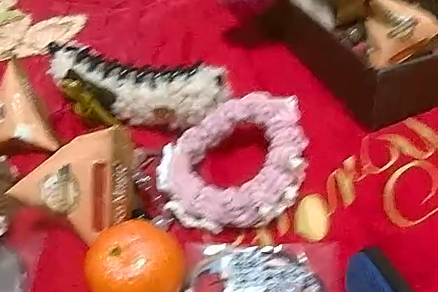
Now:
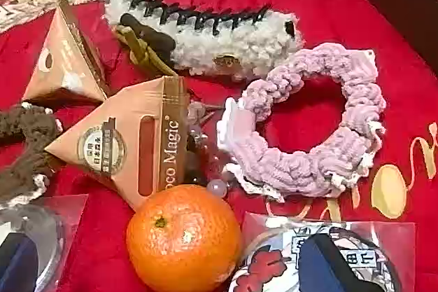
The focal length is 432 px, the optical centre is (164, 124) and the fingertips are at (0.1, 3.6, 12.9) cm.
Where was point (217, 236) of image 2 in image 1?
[164, 262]
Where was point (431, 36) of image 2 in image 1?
[346, 83]
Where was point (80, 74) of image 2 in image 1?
[31, 125]
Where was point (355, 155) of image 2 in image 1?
[280, 189]
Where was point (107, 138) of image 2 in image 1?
[63, 181]
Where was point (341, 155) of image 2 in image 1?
[267, 189]
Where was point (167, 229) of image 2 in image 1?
[122, 257]
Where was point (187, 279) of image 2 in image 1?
out of view
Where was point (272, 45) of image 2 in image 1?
[204, 97]
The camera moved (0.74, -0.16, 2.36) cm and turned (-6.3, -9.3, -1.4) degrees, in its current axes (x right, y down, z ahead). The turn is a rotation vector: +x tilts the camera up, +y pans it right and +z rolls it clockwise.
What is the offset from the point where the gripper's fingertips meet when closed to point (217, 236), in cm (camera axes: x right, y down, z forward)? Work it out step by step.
In image 1: (164, 262)
Lens distortion: too large to triangulate
Estimated depth ~ 13.1 cm
Right of the camera = (x - centre x) * depth / focal length = (217 - 164) * 13.1 / 432 = 1.6 cm
Down from the camera = (y - centre y) * depth / focal length = (236 - 124) * 13.1 / 432 = 3.4 cm
Offset = (right, down, depth) - fingertips = (1.6, 3.4, 13.1) - (0.1, 3.6, 12.9) = (1.5, -0.2, 0.2) cm
Between the fingers? yes
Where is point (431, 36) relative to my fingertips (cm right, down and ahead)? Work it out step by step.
In image 1: (346, 83)
Lens distortion: too large to triangulate
Estimated depth ~ 17.3 cm
Right of the camera ~ 12.6 cm
Down from the camera ~ -4.2 cm
Offset = (right, down, depth) - fingertips = (12.6, -4.2, 17.3) - (0.1, 3.6, 12.9) = (12.5, -7.8, 4.4) cm
Between the fingers? no
